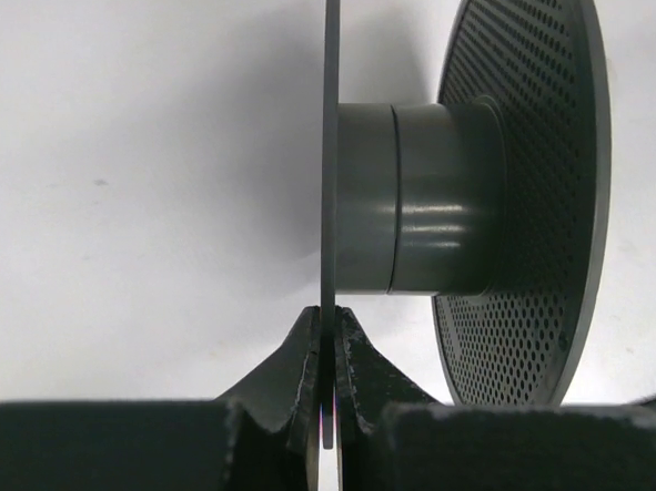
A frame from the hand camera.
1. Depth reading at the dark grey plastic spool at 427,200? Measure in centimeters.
16.7 centimetres.
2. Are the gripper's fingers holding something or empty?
Holding something
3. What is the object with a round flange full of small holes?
It looks like an empty plastic spool.
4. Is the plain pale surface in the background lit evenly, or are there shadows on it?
There are soft shadows on it, so it isn't lit evenly.
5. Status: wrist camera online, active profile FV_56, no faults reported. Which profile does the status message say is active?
FV_56
